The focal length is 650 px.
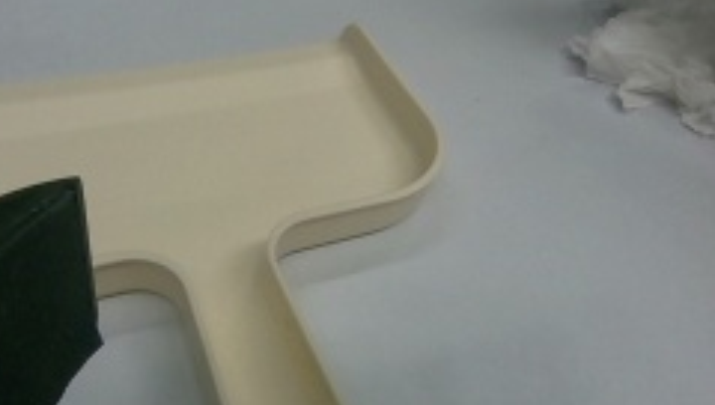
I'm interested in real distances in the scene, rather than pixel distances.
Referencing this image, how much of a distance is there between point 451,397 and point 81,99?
0.162 meters

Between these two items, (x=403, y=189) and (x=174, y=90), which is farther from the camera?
(x=174, y=90)

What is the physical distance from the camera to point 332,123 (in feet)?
0.800

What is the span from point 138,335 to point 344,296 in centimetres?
5.9

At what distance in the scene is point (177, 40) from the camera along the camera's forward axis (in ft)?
0.860

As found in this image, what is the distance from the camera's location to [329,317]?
0.187m

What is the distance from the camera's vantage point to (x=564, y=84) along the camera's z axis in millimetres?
289

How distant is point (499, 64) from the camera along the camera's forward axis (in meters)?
0.291

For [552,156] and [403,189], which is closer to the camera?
[403,189]

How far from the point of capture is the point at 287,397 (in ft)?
0.550

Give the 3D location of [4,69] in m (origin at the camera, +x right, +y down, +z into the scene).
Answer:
(-0.130, -0.049, 0.232)

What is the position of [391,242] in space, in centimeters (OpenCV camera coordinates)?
(1.1, 1.3, 21.0)

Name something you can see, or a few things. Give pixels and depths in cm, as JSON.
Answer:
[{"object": "dustpan", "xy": [165, 180], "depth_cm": 21.0}]

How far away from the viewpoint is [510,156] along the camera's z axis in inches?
9.83

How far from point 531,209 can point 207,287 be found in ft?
0.383

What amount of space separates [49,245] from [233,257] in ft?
0.391

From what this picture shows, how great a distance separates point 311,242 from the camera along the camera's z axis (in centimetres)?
20.2

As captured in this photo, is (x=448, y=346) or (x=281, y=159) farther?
(x=281, y=159)
